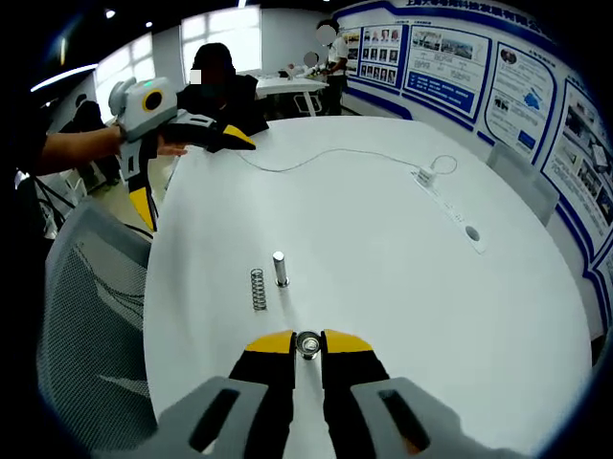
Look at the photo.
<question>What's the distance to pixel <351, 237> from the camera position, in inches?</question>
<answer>11.8 in.</answer>
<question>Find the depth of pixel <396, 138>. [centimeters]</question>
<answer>60.6 cm.</answer>
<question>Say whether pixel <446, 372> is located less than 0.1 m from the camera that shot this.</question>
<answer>No.</answer>
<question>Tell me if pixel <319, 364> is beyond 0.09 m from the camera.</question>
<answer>Yes.</answer>
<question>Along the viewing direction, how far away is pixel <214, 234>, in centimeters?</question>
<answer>29.8 cm.</answer>
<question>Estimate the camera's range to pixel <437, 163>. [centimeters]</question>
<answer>50.5 cm.</answer>
